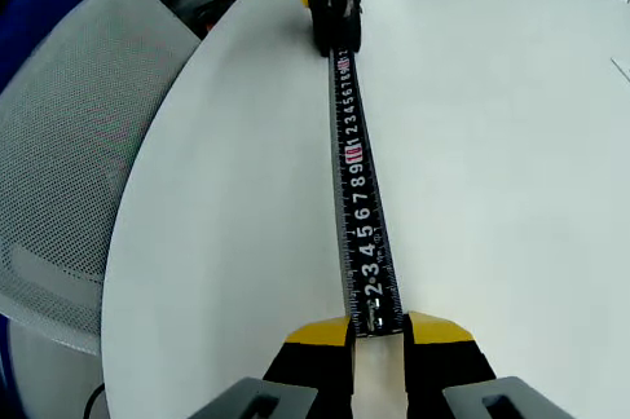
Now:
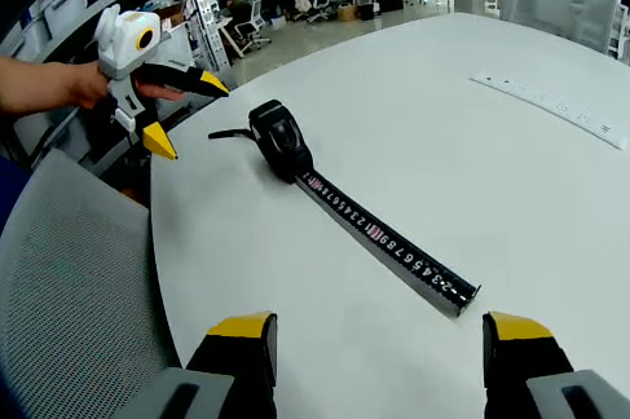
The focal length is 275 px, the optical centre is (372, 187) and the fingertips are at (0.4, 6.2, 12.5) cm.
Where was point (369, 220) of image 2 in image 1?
[360, 134]
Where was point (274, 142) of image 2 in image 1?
[329, 2]
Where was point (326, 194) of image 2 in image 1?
[343, 81]
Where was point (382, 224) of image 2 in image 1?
[368, 148]
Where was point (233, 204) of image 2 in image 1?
[264, 61]
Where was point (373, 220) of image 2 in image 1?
[363, 137]
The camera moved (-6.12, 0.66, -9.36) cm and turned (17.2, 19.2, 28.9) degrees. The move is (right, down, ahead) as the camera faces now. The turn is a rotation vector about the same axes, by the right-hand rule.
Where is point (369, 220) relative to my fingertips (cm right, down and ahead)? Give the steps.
Same point in image 1: (360, 134)
Lens distortion: small
With the camera's turn undone = (360, 134) rotated by (-17.2, -19.2, -28.9) degrees = (261, 252)
Shift in x = 261 - 369 = -108 px
Pixels from centre = 261 - 372 = -111 px
Depth = (focal length × move right - pixels from centre × move ahead) / shift = (275 × (-6.12) - (-111) × (-9.36)) / (-108) = (-1683 - 1038.96) / (-108) = -2721.96 / (-108) = 25.2 cm
Right of the camera = (x - centre x) × depth / focal length = (369 - 372) × 25.2 / 275 = -0.3 cm
Down from the camera = (y - centre y) × depth / focal length = (220 - 187) × 25.2 / 275 = 3.0 cm
Offset = (right, down, depth) - fingertips = (-0.3, 3.0, 25.2) - (0.4, 6.2, 12.5) = (-0.7, -3.2, 12.7) cm
Between the fingers? no
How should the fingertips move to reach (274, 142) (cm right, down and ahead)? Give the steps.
Same point in image 1: (329, 2)
Lens distortion: too large to triangulate
Estimated depth ≈ 28.9 cm
Right of the camera ≈ -10.8 cm
Down from the camera ≈ -5.0 cm
Offset = (right, down, depth) - fingertips = (-10.8, -5.0, 28.9) - (0.4, 6.2, 12.5) = (-11.2, -11.2, 16.4) cm
Between the fingers? no
